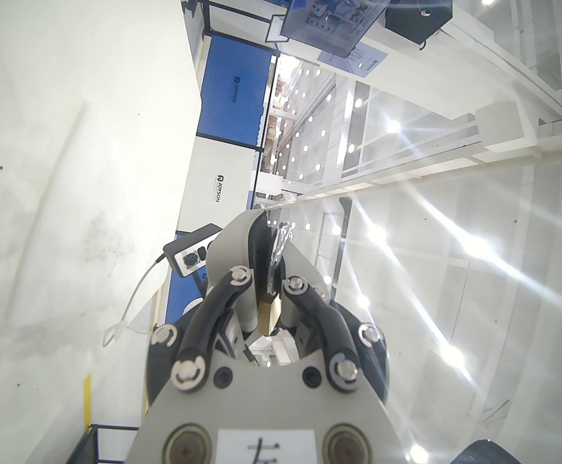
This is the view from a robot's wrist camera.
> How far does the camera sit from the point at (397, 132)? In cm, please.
526.7 cm
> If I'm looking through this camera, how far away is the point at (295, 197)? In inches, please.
323.1 in
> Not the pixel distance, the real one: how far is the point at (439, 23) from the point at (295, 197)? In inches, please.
251.0 in
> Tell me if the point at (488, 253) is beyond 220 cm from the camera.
yes
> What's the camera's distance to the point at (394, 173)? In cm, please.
530.3 cm
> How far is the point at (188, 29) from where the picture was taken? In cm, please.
210.2 cm
